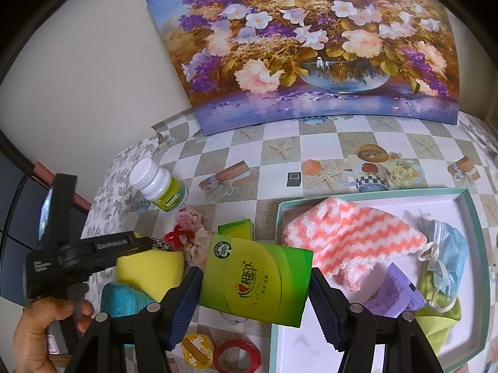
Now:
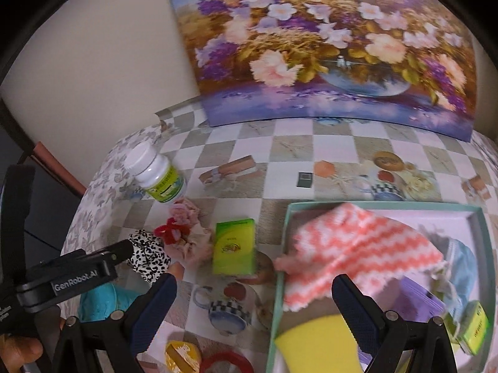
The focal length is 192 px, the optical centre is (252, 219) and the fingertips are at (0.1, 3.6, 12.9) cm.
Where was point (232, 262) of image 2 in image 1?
[234, 259]
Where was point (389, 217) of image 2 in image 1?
[373, 207]
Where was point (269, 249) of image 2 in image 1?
[266, 244]
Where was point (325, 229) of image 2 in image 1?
[310, 223]
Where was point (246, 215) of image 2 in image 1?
[243, 216]
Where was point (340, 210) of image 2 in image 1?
[322, 205]
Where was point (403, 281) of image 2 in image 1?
[387, 265]
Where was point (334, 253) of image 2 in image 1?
[320, 243]
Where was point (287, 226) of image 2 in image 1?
[278, 223]
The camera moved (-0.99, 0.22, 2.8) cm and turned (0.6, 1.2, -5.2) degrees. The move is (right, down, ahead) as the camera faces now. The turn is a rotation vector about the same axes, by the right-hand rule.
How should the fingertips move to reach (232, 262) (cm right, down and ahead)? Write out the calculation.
Match in image 1: (234, 259)
Lens distortion: small
Corrected for the turn = (234, 259) rotated by (-0.6, -1.2, 5.2) degrees = (226, 259)
Parallax in x = 226 − 232 = -6 px, too small to triangulate
Depth by eye ≈ 19.5 cm
Right of the camera = (x − centre x) × depth ÷ focal length = (232 − 252) × 19.5 ÷ 192 = -2.0 cm
Down from the camera = (y − centre y) × depth ÷ focal length = (262 − 219) × 19.5 ÷ 192 = 4.4 cm
From the fingertips = (right, down, depth) − fingertips = (-2.0, 4.4, 19.5) − (0.1, 3.6, 12.9) = (-2.1, 0.8, 6.6) cm
If I closed now, would that point be between the fingertips? no
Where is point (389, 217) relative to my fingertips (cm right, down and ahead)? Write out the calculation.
Match in image 1: (373, 207)
Lens distortion: too large to triangulate
Depth by eye ≈ 18.0 cm
Right of the camera ≈ 15.8 cm
Down from the camera ≈ -0.2 cm
From the fingertips = (right, down, depth) − fingertips = (15.8, -0.2, 18.0) − (0.1, 3.6, 12.9) = (15.7, -3.8, 5.1) cm
If I closed now, would that point be between the fingertips? no
